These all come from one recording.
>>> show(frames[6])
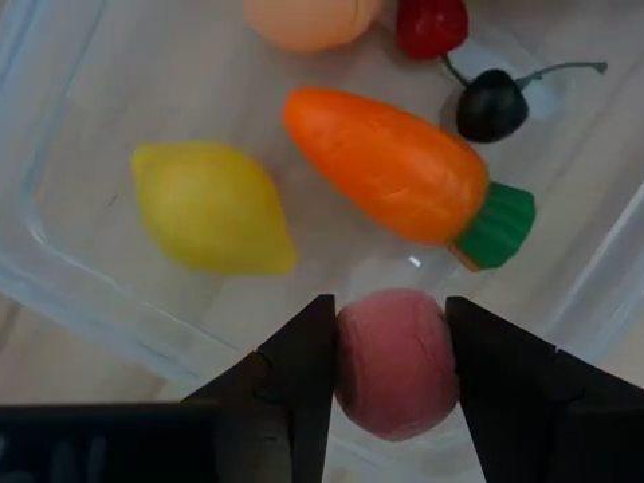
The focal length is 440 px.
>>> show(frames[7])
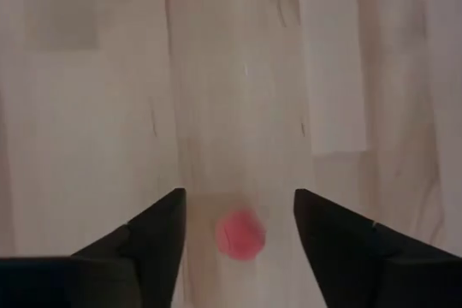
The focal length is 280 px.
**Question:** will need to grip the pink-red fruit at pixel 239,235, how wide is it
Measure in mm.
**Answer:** That'd be about 32 millimetres.

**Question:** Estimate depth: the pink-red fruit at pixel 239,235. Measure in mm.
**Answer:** Close to 172 millimetres.

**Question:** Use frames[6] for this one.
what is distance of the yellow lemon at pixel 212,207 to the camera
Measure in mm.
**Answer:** 128 millimetres, roughly.

